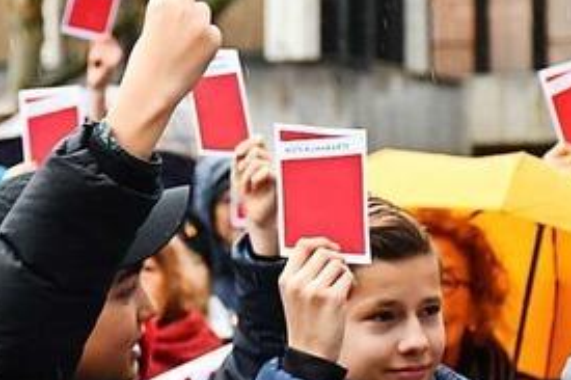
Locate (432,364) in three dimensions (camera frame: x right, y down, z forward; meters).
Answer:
(0.21, 0.25, 3.22)

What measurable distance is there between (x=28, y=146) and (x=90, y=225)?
2.96m

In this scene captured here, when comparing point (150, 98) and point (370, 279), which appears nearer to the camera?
point (150, 98)

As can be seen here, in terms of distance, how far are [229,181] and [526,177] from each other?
2380mm

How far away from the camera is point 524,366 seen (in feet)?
14.2

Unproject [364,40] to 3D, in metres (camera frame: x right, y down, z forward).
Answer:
(0.99, -1.88, 28.10)

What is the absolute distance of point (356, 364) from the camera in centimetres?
321

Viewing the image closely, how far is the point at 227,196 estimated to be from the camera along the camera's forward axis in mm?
6910

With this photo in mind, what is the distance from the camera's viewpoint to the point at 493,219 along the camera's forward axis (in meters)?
4.44

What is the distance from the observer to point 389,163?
4.84m

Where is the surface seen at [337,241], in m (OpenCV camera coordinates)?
(0.07, 0.07, 3.10)

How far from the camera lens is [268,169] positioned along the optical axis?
3.67m

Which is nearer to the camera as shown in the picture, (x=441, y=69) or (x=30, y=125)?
(x=30, y=125)

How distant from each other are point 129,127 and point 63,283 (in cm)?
18

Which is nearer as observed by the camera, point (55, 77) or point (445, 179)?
point (445, 179)

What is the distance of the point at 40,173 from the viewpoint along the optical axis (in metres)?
2.32

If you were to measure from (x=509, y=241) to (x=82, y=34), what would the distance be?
9.06 feet

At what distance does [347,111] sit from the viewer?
27281mm

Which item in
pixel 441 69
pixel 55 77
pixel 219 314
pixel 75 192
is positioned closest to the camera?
pixel 75 192

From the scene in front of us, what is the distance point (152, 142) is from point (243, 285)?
3.85ft

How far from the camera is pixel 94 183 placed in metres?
2.28

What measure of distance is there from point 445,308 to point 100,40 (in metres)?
2.49

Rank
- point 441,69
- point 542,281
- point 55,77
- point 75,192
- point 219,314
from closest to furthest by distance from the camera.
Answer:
point 75,192 → point 542,281 → point 219,314 → point 55,77 → point 441,69
